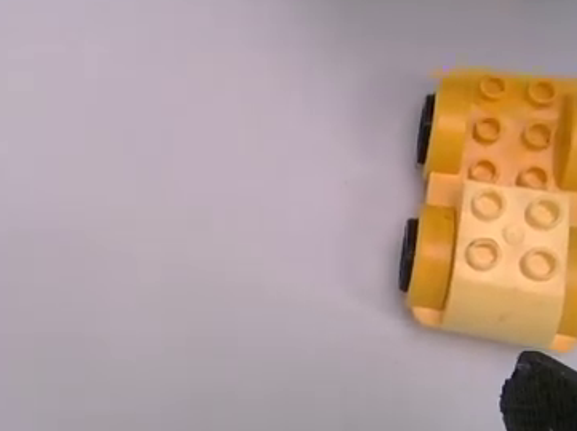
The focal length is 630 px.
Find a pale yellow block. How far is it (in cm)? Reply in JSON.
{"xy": [509, 283], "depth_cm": 19.1}
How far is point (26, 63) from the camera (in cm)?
30.4
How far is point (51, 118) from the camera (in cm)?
29.1
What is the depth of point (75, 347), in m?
0.258
